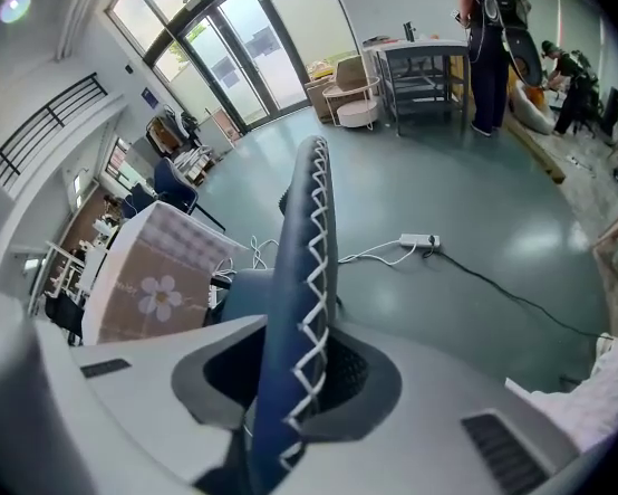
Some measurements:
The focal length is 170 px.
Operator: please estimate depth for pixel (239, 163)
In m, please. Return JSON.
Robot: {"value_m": 2.31}
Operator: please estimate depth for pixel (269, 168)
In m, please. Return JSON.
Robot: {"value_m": 1.85}
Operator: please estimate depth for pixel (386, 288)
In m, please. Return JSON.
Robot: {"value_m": 0.81}
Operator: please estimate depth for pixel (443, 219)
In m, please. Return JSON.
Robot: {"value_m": 0.85}
